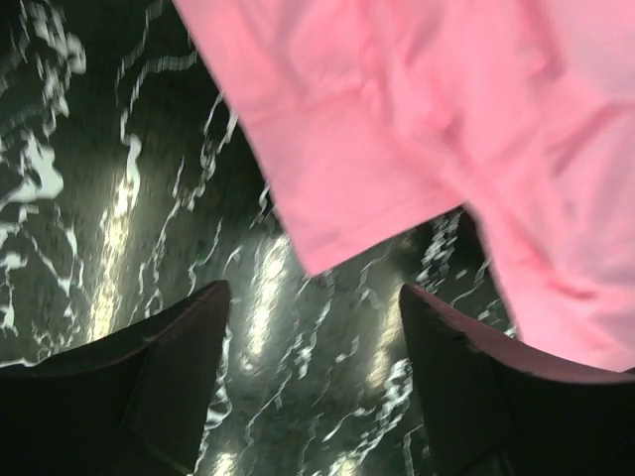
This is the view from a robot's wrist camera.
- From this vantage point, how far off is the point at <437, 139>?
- Approximately 28.9 centimeters.
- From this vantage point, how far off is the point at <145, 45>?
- Approximately 24.4 centimeters.
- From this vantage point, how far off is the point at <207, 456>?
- Approximately 31.6 centimeters.
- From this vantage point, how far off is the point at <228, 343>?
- Approximately 29.9 centimeters.
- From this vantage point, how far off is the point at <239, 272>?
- Approximately 28.9 centimeters.
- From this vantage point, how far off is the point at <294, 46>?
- Approximately 26.1 centimeters.
